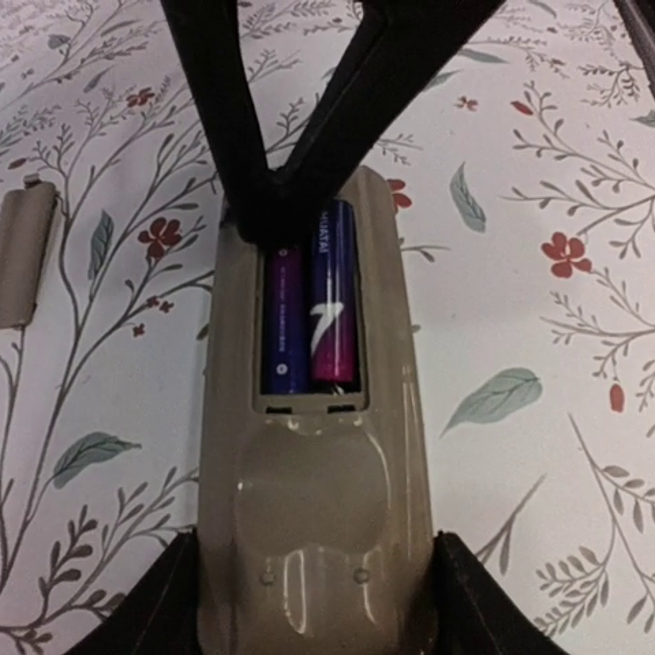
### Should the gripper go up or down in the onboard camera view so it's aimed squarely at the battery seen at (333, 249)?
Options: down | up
up

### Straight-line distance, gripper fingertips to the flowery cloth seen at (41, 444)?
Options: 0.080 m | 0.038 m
0.080 m

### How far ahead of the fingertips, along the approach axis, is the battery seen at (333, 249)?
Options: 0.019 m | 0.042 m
0.042 m

